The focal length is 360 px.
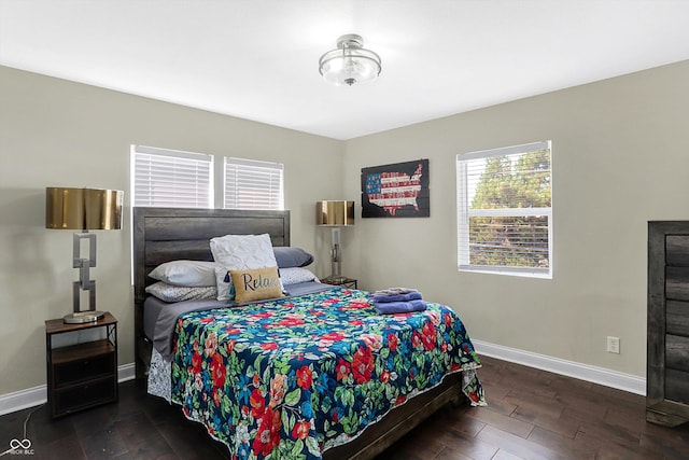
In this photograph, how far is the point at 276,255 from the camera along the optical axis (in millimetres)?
3523

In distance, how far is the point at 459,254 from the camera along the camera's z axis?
372cm

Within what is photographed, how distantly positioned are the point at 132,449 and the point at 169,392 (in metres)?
0.41

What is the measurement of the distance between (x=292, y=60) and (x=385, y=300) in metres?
1.77

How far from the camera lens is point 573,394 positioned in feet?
8.84

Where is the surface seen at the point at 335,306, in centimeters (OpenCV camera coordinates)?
(-7, 56, 268)

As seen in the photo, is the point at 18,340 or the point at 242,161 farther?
the point at 242,161

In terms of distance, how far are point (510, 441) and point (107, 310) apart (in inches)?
121

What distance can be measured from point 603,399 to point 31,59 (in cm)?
462

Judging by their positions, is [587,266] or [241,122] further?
[241,122]

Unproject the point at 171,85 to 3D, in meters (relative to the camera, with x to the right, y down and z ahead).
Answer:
(-1.38, -1.15, 2.92)

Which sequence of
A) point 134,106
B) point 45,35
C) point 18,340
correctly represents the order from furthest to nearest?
1. point 134,106
2. point 18,340
3. point 45,35

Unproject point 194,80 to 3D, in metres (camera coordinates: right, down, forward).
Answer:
(-1.16, -1.16, 2.81)

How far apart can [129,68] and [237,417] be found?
2439mm

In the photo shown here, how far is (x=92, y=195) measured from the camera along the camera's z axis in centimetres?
245

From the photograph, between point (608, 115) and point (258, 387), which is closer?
point (258, 387)

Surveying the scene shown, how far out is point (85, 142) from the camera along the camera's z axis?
285 centimetres

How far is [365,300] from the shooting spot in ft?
9.34

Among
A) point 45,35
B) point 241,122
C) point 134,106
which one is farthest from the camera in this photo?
point 241,122

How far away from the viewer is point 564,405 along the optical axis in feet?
8.33

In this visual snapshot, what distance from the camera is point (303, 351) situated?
5.68ft

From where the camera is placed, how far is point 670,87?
8.42 ft

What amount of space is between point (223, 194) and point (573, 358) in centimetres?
349
